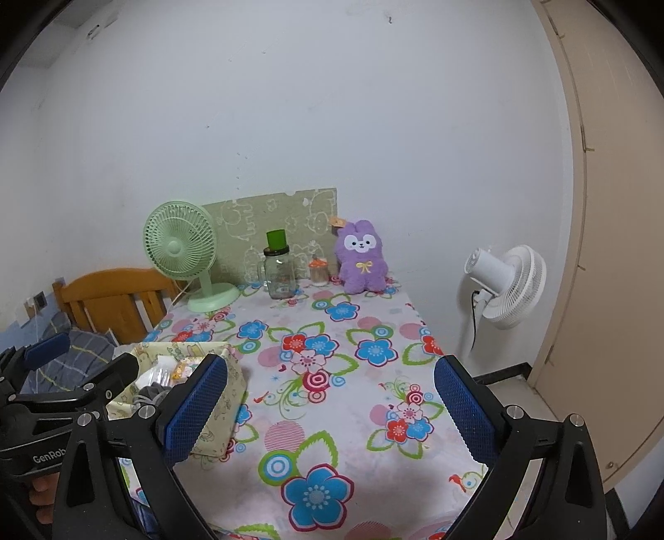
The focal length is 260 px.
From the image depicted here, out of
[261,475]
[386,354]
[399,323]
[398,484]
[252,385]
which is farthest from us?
[399,323]

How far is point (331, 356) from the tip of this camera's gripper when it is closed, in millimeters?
355

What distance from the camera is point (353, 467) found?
10.17 inches

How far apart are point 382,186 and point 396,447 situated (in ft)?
2.282

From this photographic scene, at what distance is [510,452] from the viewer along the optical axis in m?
0.045

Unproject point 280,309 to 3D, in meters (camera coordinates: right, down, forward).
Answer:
(-0.128, 0.064, 0.660)

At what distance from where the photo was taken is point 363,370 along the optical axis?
42.8 centimetres

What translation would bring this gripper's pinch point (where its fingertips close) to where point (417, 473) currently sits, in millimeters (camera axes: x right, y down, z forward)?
(106, 194, 107)

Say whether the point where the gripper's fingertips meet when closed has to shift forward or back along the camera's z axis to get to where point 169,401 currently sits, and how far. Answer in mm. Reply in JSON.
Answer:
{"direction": "back", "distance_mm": 58}

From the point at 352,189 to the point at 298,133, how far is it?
0.787 feet

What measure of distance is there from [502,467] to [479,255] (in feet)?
2.493

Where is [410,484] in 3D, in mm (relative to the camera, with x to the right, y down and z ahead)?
(96, 236, 224)

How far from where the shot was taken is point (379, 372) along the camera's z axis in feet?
1.372

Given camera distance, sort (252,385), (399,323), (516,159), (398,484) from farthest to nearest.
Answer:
(516,159), (399,323), (252,385), (398,484)

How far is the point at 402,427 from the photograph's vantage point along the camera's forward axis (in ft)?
1.010

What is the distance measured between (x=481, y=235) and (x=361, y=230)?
46.3 centimetres

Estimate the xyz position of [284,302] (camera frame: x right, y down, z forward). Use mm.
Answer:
(-123, 47, 692)

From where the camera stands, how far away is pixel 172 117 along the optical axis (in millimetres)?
595

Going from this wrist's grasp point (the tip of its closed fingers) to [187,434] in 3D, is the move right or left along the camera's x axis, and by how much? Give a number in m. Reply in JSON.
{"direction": "left", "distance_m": 0.050}

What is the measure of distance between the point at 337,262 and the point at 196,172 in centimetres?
55.7

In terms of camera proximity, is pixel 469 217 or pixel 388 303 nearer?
pixel 388 303

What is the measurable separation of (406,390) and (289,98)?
0.805 metres

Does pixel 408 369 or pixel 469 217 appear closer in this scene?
pixel 408 369

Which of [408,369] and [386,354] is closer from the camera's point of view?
[408,369]

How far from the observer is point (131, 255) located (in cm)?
77.1

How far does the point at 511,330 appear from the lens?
986mm

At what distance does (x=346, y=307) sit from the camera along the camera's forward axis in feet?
2.105
